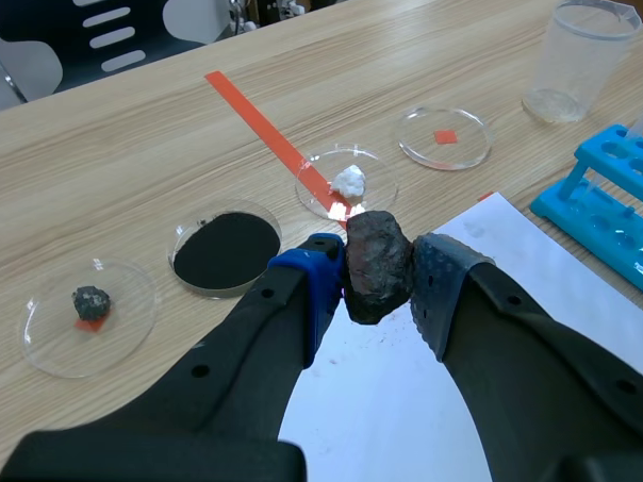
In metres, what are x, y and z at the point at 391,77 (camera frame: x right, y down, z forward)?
(0.081, -0.190, 0.486)

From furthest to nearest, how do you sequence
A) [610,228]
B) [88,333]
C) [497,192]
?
[497,192], [610,228], [88,333]

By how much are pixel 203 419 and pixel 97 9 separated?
1115 millimetres

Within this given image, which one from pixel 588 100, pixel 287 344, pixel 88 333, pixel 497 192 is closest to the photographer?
pixel 287 344

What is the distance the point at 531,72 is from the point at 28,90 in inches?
40.36

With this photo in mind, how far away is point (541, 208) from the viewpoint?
1.154 ft

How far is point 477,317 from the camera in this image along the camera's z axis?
0.105 m

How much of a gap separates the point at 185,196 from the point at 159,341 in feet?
0.452

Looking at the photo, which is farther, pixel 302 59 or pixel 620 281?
pixel 302 59

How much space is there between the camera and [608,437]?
0.214 ft

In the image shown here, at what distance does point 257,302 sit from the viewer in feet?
0.327

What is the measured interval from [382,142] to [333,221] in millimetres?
115

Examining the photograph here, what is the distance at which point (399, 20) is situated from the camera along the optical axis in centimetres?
56.8

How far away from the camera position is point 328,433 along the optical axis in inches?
9.89

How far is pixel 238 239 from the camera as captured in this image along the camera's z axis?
1.114 ft

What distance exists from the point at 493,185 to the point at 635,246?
120 millimetres

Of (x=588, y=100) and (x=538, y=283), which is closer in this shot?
(x=538, y=283)

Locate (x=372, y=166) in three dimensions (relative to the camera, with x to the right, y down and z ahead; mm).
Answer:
(48, -70, 395)

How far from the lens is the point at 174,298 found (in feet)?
1.020

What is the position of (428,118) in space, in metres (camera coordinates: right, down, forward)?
(0.112, -0.128, 0.438)

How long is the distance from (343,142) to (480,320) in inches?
13.22

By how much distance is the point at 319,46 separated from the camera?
528 mm

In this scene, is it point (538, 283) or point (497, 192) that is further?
point (497, 192)
